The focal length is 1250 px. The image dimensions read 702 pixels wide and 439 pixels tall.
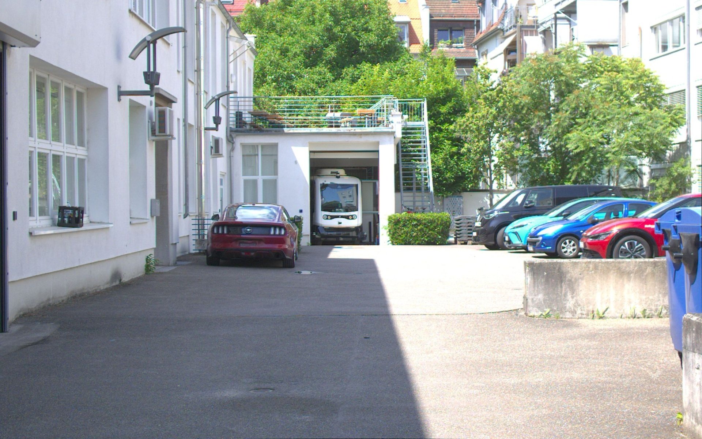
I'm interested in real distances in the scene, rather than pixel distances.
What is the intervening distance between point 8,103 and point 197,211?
1840cm

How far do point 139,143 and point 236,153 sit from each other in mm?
19917

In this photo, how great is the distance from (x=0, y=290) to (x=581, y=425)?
809cm

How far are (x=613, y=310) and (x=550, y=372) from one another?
4.06 meters

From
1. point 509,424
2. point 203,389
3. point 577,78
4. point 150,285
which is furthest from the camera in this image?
point 577,78

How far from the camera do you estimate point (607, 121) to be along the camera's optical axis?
4790 centimetres

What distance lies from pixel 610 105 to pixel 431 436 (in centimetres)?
4224

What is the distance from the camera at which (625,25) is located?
5739cm

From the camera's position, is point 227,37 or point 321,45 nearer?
point 227,37

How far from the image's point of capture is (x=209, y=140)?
34734mm

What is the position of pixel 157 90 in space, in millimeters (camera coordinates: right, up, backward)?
(-3566, 2306, -23375)

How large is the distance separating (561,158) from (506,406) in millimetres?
42326

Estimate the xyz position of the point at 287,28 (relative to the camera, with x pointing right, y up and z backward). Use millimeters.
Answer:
(-3678, 11121, -75367)

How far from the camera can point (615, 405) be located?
8.71m

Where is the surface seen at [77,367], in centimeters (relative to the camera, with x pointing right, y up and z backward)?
(-240, -134, -1107)

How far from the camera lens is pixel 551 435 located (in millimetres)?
7457

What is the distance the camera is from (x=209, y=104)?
34.7m

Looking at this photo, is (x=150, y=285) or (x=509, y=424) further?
(x=150, y=285)

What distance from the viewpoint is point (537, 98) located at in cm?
4981

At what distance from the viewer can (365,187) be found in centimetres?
4625

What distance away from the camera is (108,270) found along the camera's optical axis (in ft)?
62.7

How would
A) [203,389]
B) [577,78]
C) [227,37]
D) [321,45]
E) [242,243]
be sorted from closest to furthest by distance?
[203,389] → [242,243] → [227,37] → [577,78] → [321,45]

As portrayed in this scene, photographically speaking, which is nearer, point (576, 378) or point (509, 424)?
point (509, 424)
